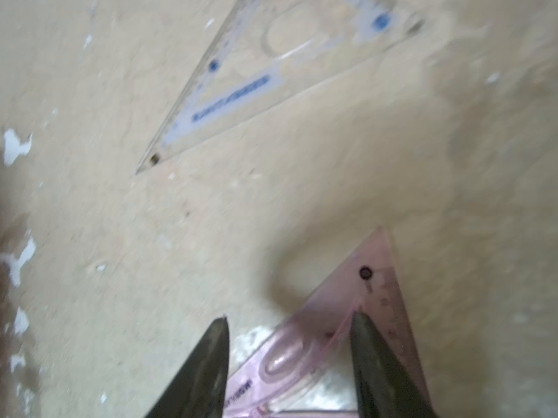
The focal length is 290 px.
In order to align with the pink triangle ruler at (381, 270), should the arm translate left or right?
Relative to my fingers, the pink triangle ruler at (381, 270) is on my right.

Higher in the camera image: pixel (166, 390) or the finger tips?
The finger tips are higher in the camera image.

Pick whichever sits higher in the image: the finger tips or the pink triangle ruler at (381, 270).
In the image, the pink triangle ruler at (381, 270) appears higher than the finger tips.

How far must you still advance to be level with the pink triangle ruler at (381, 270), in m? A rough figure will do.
The axial distance from the jaws to the pink triangle ruler at (381, 270) is 0.01 metres.

